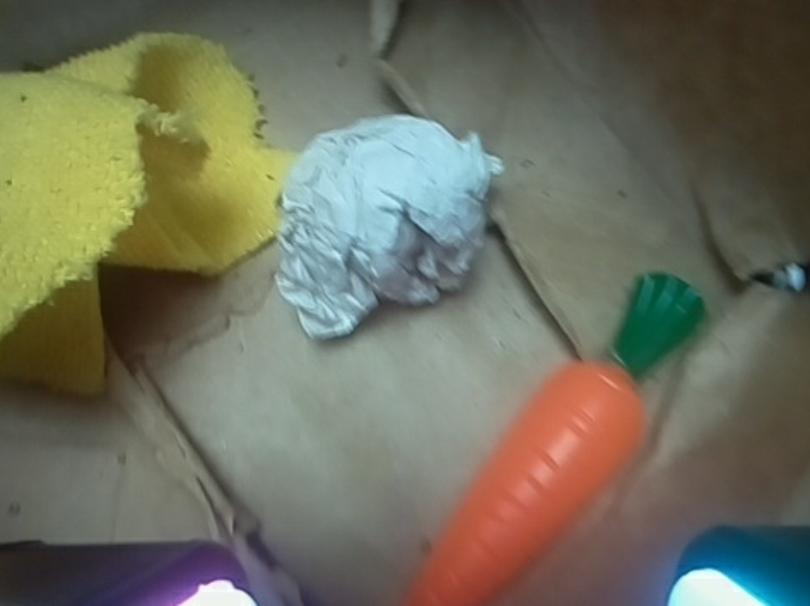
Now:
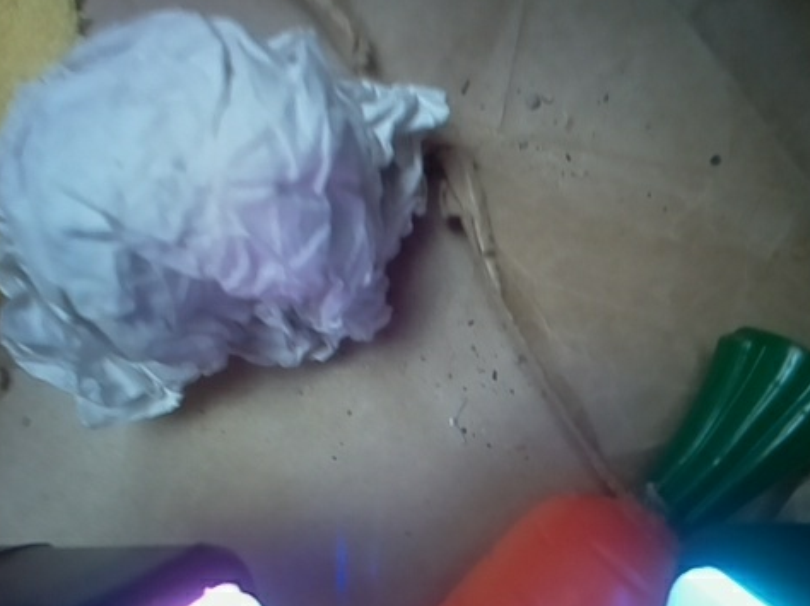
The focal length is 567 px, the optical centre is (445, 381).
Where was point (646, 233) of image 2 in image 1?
[590, 232]
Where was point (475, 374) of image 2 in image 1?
[505, 313]
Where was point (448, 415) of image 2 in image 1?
[493, 337]
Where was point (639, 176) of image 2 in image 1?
[584, 203]
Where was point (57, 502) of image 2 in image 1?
[262, 397]
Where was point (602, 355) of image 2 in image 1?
[574, 297]
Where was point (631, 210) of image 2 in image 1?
[581, 221]
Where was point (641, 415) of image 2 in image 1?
[598, 328]
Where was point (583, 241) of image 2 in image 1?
[558, 237]
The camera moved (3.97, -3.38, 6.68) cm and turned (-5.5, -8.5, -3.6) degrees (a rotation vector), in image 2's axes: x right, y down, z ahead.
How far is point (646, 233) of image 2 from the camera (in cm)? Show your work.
Match in image 1: (590, 232)
Lens distortion: small
Corrected for the turn = (590, 232) rotated by (5.5, 8.5, 3.6) degrees = (702, 175)
Disparity in y = 175 − 233 = -58 px
Pixels from centre = 175 − 381 = -206 px
Depth = (focal length × move down − pixels from centre × move ahead) / disparity = (567 × (-3.38) − (-206) × 6.68) / (-58) = (-1916.46 − (-1376.08)) / (-58) = -540.38 / (-58) = 9.3 cm
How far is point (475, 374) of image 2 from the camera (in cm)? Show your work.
Match in image 1: (505, 313)
Lens distortion: small
Corrected for the turn = (505, 313) rotated by (5.5, 8.5, 3.6) degrees = (600, 261)
Disparity in x = 600 − 475 = 125 px
Pixels from centre = 600 − 445 = 155 px
Depth = (focal length × move right − pixels from centre × move ahead) / disparity = (567 × 3.97 − 155 × 6.68) / 125 = (2250.99 − 1035.4) / 125 = 1215.59 / 125 = 9.7 cm
